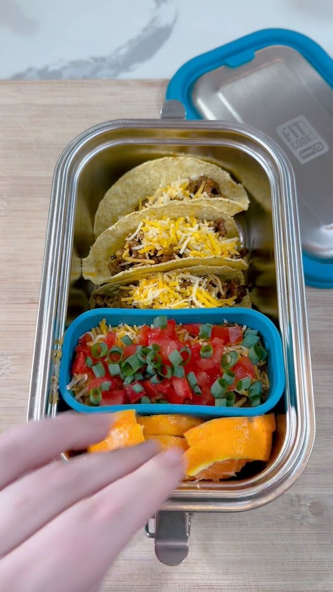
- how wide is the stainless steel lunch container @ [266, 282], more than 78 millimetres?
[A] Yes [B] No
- [A]
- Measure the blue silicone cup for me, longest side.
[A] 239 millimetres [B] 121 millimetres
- [B]
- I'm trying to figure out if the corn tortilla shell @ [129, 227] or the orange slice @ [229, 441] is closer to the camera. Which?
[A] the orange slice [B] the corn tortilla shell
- [A]
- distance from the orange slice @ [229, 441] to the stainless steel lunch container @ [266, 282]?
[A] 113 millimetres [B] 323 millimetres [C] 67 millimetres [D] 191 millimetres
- [A]
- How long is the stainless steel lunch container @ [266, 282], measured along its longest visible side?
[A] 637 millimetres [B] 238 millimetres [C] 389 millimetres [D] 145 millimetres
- [B]
